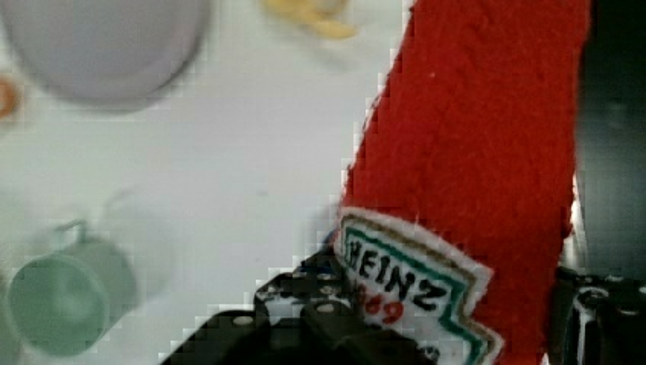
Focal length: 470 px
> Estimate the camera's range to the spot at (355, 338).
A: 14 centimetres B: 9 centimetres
B
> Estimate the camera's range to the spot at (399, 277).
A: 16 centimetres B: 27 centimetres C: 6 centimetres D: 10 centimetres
A
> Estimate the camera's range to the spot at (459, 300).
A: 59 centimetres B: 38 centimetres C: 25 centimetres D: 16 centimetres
D
